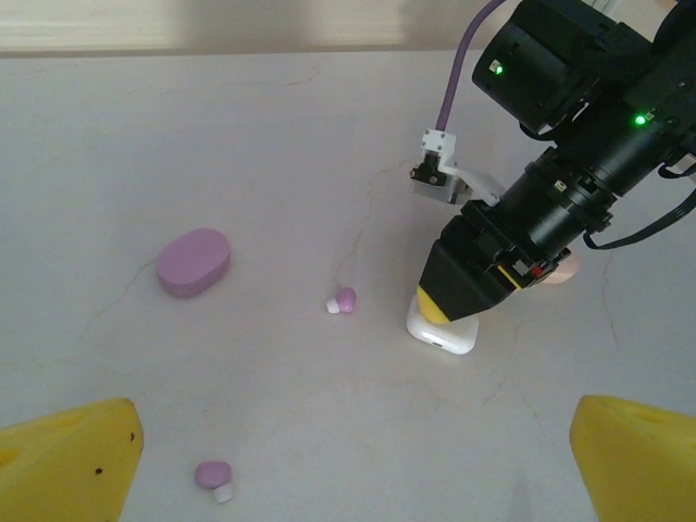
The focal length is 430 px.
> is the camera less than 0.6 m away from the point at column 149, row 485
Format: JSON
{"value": true}
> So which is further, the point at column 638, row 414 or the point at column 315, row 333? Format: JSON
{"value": "point at column 315, row 333"}
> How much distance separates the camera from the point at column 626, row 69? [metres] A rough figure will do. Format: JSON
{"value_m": 0.23}
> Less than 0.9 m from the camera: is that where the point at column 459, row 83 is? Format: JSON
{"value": true}
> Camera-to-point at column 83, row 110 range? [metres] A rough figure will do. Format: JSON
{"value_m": 0.42}
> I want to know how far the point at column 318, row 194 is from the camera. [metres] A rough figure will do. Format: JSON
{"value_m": 0.43}
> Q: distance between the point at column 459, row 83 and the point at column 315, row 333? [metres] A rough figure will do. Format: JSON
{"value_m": 0.45}
